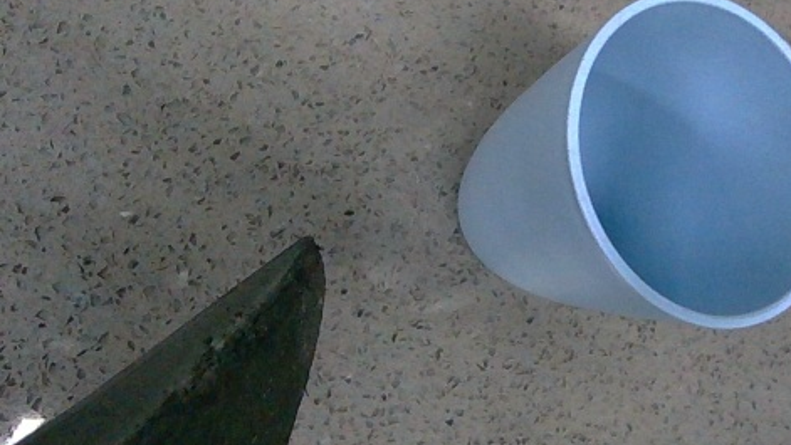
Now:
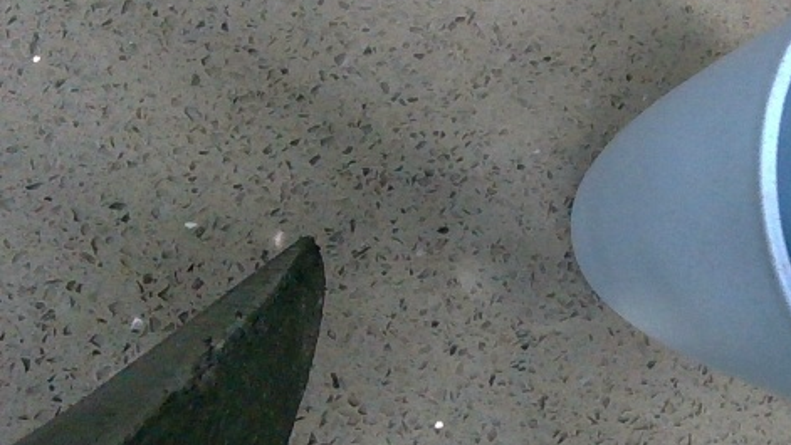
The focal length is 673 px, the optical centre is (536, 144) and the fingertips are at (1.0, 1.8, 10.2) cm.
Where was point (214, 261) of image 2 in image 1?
[147, 244]
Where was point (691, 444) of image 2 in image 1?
[565, 384]
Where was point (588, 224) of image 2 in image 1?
[471, 204]
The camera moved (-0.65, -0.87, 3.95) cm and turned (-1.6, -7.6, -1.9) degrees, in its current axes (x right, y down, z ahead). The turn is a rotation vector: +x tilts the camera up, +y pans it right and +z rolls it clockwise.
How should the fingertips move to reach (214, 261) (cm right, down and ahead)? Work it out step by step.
Match in image 1: (147, 244)
Lens distortion: small
Without the rotation = (147, 244) rotated by (1.6, 7.6, 1.9) degrees = (257, 208)
Parallax in y = 208 − 261 = -53 px
Pixels from centre = 208 − 144 = 64 px
Depth = (focal length × move down − pixels from centre × move ahead) ÷ parallax = (673 × (-0.87) − 64 × 3.95) ÷ (-53) = (-585.51 − 252.8) ÷ (-53) = -838.31 ÷ (-53) = 15.8 cm
Right of the camera = (x − centre x) × depth ÷ focal length = (214 − 536) × 15.8 ÷ 673 = -7.6 cm
Down from the camera = (y − centre y) × depth ÷ focal length = (261 − 144) × 15.8 ÷ 673 = 2.7 cm
Offset = (right, down, depth) − fingertips = (-7.6, 2.7, 15.8) − (1.0, 1.8, 10.2) = (-8.6, 0.9, 5.6) cm
Between the fingers? no
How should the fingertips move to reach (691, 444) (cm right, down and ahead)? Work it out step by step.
Match in image 1: (565, 384)
Lens distortion: small
Without the rotation = (565, 384) rotated by (1.6, 7.6, 1.9) degrees = (647, 368)
Parallax in y = 368 − 444 = -76 px
Pixels from centre = 368 − 144 = 224 px
Depth = (focal length × move down − pixels from centre × move ahead) ÷ parallax = (673 × (-0.87) − 224 × 3.95) ÷ (-76) = (-585.51 − 884.8) ÷ (-76) = -1470.31 ÷ (-76) = 19.3 cm
Right of the camera = (x − centre x) × depth ÷ focal length = (691 − 536) × 19.3 ÷ 673 = 4.4 cm
Down from the camera = (y − centre y) × depth ÷ focal length = (444 − 144) × 19.3 ÷ 673 = 8.6 cm
Offset = (right, down, depth) − fingertips = (4.4, 8.6, 19.3) − (1.0, 1.8, 10.2) = (3.4, 6.8, 9.1) cm
Between the fingers? no
